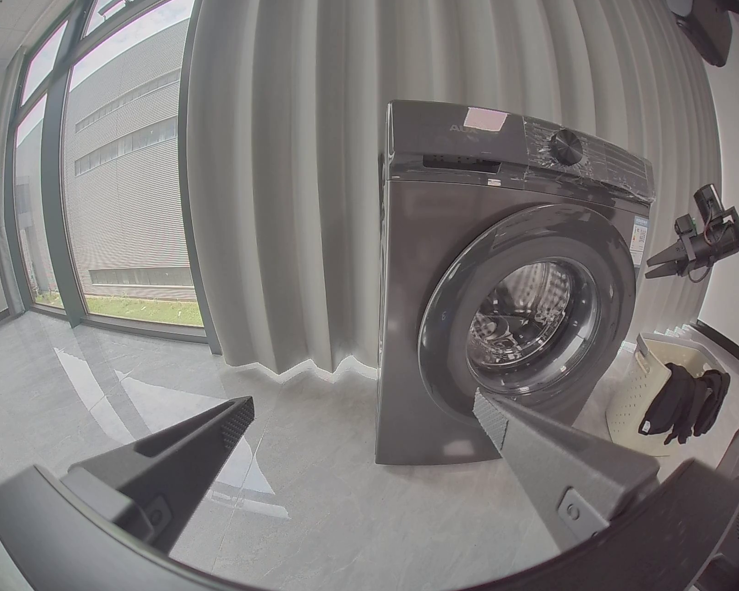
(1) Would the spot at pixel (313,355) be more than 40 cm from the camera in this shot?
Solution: Yes.
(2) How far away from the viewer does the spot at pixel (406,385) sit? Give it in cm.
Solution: 46.7 cm.
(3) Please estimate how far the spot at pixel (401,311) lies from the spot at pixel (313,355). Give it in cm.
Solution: 66.6 cm.
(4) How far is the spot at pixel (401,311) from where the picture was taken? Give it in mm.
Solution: 407 mm.
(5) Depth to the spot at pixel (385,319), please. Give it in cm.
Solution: 41.7 cm.
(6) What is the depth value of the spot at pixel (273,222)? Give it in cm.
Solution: 72.5 cm.
